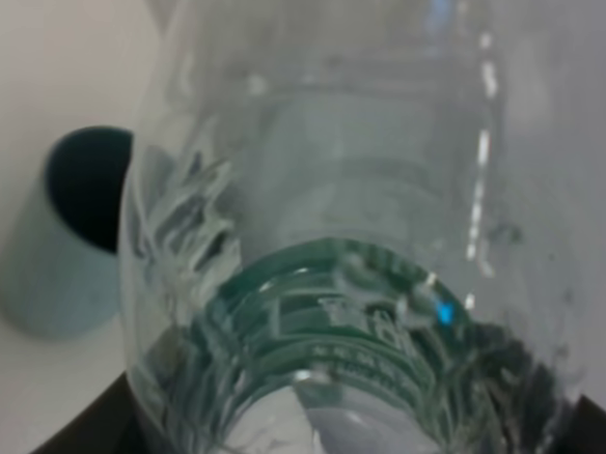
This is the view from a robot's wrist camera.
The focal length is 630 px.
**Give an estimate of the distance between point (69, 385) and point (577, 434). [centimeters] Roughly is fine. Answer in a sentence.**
distance from point (69, 385) to point (577, 434) is roughly 8 centimeters

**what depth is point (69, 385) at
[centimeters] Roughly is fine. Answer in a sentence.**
The range from the camera to point (69, 385) is 10 centimeters.

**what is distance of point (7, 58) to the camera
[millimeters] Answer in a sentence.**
From the viewpoint of this photo, point (7, 58) is 392 millimeters away.

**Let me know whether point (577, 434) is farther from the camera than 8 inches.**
no

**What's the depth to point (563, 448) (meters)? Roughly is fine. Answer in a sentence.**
The estimated depth of point (563, 448) from the camera is 0.10 meters.

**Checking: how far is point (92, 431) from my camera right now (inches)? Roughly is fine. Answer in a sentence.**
The camera sees point (92, 431) at a depth of 4 inches.

